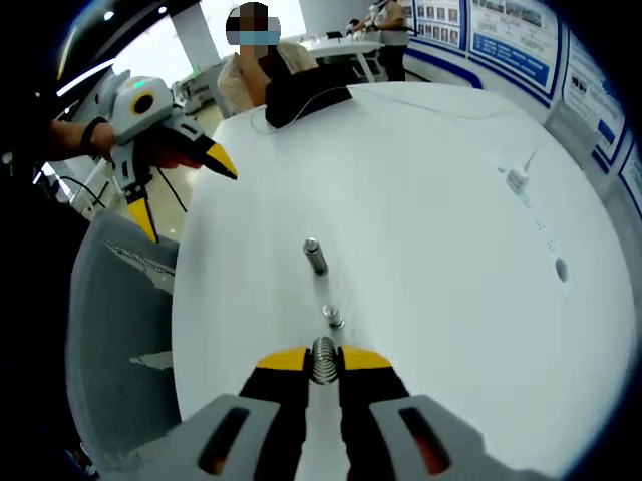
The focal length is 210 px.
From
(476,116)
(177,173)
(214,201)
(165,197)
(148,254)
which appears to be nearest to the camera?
(148,254)

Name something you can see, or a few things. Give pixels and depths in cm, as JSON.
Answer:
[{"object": "bare pin", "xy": [333, 319], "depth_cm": 16.3}, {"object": "spring", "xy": [323, 359], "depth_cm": 10.3}]

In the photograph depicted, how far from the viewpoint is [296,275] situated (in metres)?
0.238

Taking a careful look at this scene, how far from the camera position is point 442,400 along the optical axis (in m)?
0.146

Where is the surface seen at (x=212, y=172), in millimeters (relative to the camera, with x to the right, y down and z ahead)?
(-235, -157, 374)

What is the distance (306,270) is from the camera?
0.239 m

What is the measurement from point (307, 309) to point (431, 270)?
144 mm

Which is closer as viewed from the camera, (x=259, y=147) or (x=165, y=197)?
(x=259, y=147)

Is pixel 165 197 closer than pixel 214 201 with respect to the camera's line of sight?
No

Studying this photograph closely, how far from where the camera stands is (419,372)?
0.167 metres

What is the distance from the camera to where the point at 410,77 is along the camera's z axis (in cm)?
226.7

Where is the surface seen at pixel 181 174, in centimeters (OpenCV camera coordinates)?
(-159.6, -81.6, 184.3)

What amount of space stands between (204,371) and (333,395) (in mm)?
156

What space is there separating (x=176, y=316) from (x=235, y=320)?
0.350 feet

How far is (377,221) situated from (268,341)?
19.0 cm

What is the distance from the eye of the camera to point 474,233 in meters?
0.226

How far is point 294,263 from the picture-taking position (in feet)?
0.807

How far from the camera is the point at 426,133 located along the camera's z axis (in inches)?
13.30
